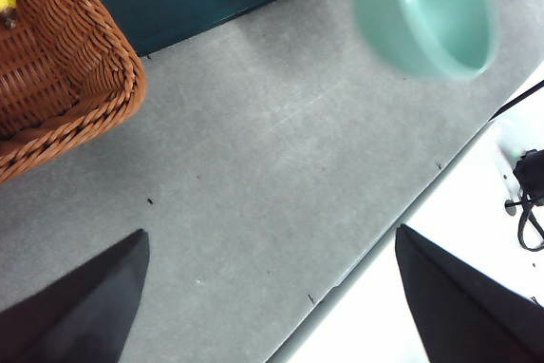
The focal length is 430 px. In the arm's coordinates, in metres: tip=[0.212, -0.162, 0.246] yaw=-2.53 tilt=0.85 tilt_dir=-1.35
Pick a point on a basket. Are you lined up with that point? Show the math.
Basket: pixel (65, 70)
Spot straight below the gripper: (152, 291)
Error right in the image ≈ -0.082 m
Error up in the image ≈ 0.151 m
Image right, in the arm's axes = (cos(yaw), sin(yaw)) = (cos(-2.53), sin(-2.53)) = (-0.819, -0.574)
Image up, in the arm's axes = (-sin(yaw), cos(yaw)) = (0.574, -0.819)
Move = error right × image right + error up × image up = -0.082 × (-0.819, -0.574) + 0.151 × (0.574, -0.819) = (0.154, -0.077) m
Target = tip + move = (0.212, -0.162) + (0.154, -0.077) = (0.366, -0.239) m
Length of the move = √(0.154² + (-0.077)²) = 0.172 m
Lined up (within 0.02 m)? 0.172 ≥ 0.02, so no
